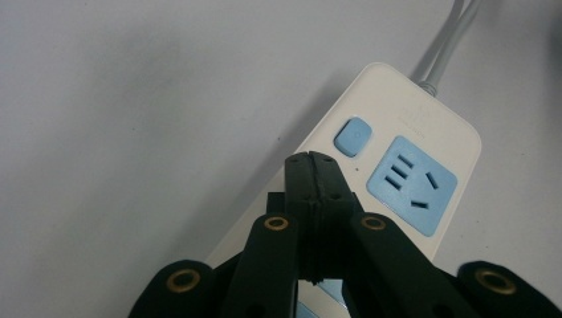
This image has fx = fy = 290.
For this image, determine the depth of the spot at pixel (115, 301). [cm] 11.4
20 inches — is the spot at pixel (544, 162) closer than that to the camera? yes
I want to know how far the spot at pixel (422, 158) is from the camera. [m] 0.130
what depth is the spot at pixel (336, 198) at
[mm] 80
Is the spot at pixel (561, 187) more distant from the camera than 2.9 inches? yes
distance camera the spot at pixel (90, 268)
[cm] 11.6
